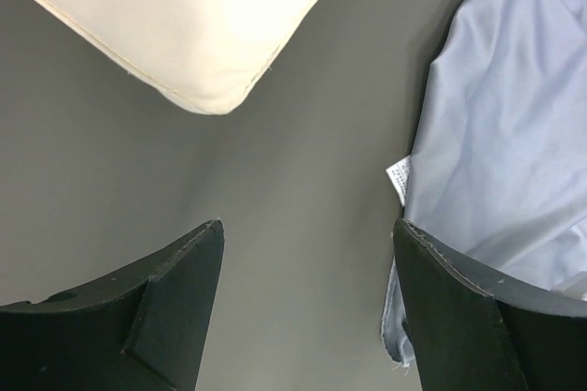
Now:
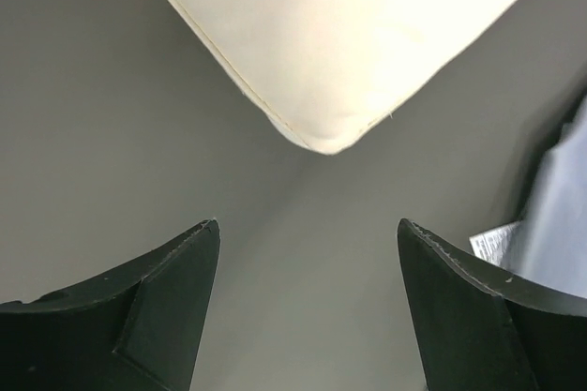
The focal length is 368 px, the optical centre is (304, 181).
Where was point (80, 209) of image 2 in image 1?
[5, 222]
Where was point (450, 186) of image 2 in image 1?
[355, 126]
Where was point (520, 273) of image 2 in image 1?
[437, 190]
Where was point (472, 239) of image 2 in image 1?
[388, 170]
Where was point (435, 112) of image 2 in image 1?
[322, 62]
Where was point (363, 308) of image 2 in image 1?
[307, 255]
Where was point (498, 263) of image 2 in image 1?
[417, 186]
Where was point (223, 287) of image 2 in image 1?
hidden
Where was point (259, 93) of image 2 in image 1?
[140, 69]
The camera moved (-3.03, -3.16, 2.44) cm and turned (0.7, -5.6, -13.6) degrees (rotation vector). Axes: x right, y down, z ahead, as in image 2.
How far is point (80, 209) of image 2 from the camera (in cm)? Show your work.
In image 1: (5, 222)
Lens distortion: small
Without the rotation = (5, 222) rotated by (-0.7, 5.6, 13.6) degrees = (59, 161)
Shift in y = 161 - 209 = -48 px
Pixels from centre = 161 - 181 = -20 px
Depth = (focal length · move down - pixels from centre · move ahead) / shift = (368 · (-3.16) - (-20) · 2.44) / (-48) = (-1162.88 - (-48.8)) / (-48) = -1114.08 / (-48) = 23.2 cm
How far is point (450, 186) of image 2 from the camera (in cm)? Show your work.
In image 1: (355, 126)
Lens distortion: small
Without the rotation = (355, 126) rotated by (-0.7, 5.6, 13.6) degrees = (403, 148)
Shift in x = 403 - 450 = -47 px
Pixels from centre = 403 - 304 = 99 px
Depth = (focal length · move right - pixels from centre · move ahead) / shift = (368 · (-3.03) - 99 · 2.44) / (-47) = (-1115.04 - 241.56) / (-47) = -1356.6 / (-47) = 28.9 cm
